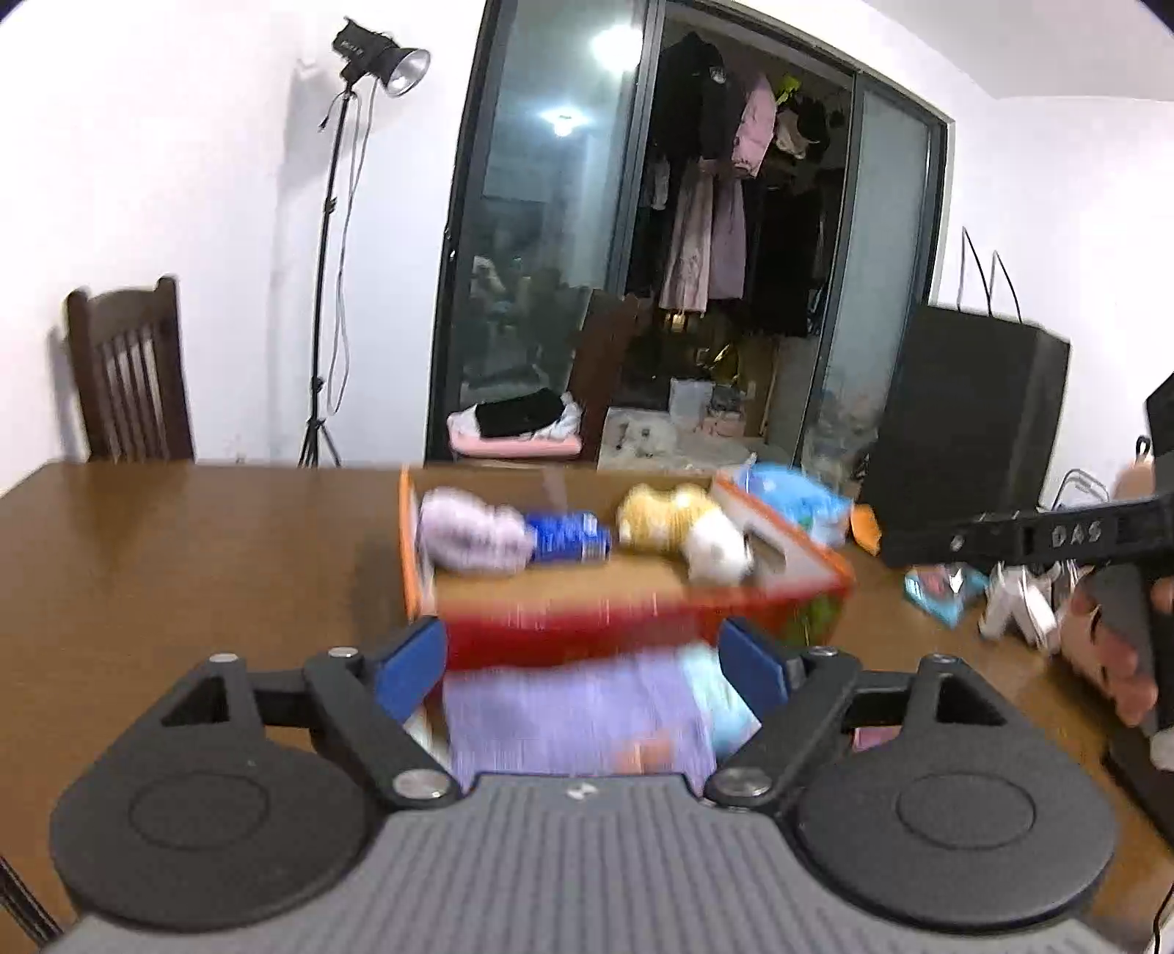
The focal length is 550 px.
If the open cardboard box located at <793, 566> were picked up and set down at the blue tissue pack located at <569, 536>, it would have traveled across the image to the left.
The horizontal direction the blue tissue pack located at <569, 536> must move in the image to reach the light-blue wipes pack located at <797, 500> is right.
The position of the yellow-and-white plush toy located at <683, 525>, relative to the open cardboard box located at <793, 566> in the camera's left/right, up/down and forward/back directions, is 8.9 cm left, 3.3 cm up and 5.6 cm forward.
